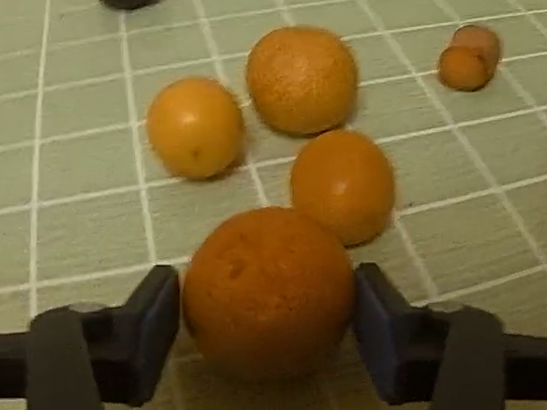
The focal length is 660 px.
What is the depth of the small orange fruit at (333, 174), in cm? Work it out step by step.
Actual size ≈ 3.2 cm
Edge pixels: (301, 150), (389, 215)
Size in pixels = √((389 - 301)² + (215 - 150)²) = 109 px
Distance = focal length · actual size / size in pixels = 660 · 3.2 / 109 = 19.4 cm
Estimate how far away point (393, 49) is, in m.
0.279
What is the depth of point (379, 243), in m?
0.195
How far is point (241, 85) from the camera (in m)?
0.260
